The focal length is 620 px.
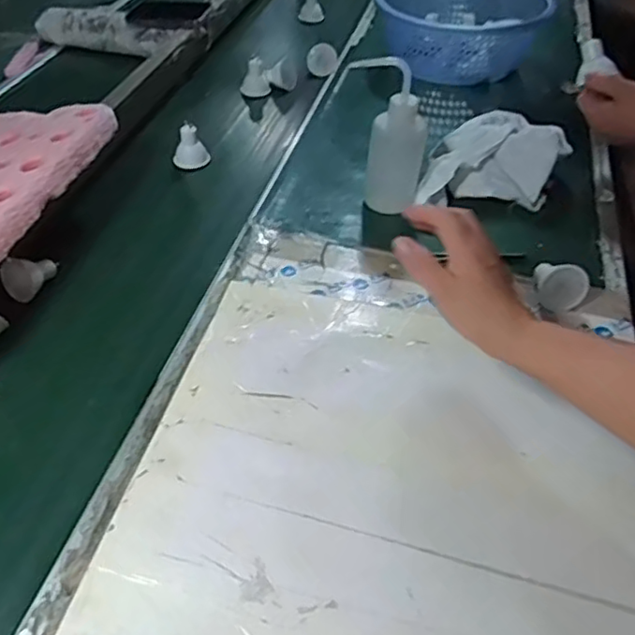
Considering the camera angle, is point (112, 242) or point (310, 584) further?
point (112, 242)

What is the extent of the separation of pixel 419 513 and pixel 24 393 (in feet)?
1.19

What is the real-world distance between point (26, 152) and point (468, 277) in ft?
1.58

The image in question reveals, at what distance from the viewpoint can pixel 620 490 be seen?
50.0 cm

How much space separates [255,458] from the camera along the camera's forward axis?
20.11 inches

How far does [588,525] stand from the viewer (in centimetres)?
48.5

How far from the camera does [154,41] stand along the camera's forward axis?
3.580ft

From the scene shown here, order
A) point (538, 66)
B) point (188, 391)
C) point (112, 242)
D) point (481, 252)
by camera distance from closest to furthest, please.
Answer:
1. point (481, 252)
2. point (188, 391)
3. point (112, 242)
4. point (538, 66)

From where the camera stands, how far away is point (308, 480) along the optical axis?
49.9 centimetres

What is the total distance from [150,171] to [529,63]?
65.0cm

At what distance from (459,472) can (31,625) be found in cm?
33.6

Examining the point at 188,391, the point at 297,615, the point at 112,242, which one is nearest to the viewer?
the point at 297,615

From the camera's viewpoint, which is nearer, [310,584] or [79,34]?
[310,584]

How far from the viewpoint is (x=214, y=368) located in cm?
57.3

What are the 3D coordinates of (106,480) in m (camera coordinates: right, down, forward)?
(-0.172, 0.133, 0.489)

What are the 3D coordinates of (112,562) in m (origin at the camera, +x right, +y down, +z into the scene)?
(-0.148, 0.177, 0.436)

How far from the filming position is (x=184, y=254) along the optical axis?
70.3cm

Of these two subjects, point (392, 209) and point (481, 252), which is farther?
point (392, 209)

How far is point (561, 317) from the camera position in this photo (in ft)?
2.13

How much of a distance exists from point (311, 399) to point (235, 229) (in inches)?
10.56

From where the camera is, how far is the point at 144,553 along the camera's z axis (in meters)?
0.44

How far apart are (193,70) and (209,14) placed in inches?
4.29

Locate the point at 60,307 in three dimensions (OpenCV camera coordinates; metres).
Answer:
(-0.269, -0.010, 0.628)
